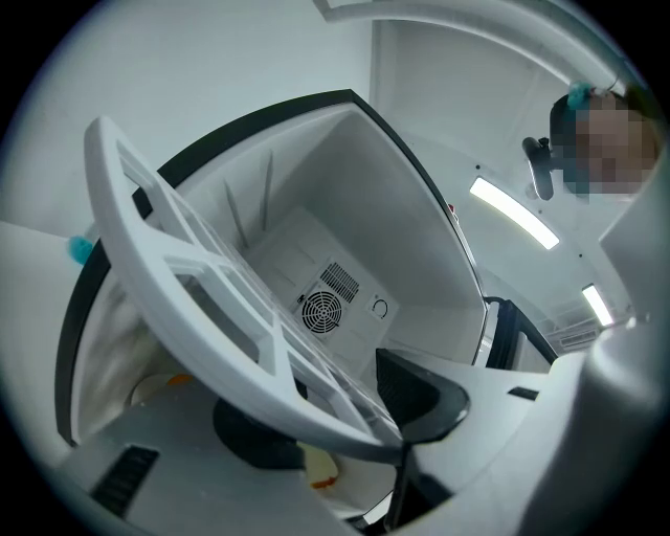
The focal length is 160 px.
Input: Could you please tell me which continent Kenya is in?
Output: Africa.
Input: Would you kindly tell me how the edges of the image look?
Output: The corners are black and the view is curved, as with a fisheye lens.
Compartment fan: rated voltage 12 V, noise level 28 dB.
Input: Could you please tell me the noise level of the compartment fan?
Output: The fan's noise level is 28 dB.
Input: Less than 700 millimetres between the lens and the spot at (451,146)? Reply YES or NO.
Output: NO
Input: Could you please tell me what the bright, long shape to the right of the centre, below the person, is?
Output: It is a lit ceiling light.
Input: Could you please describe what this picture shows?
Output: It is a fisheye view into an open, pale box-like compartment with dark edging and vents inside, with a white slotted frame in front, dark gripper parts near the bottom and a person with a blurred face at the upper right.
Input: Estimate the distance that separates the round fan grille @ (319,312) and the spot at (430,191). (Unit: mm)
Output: 253
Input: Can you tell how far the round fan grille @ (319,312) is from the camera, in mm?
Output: 284
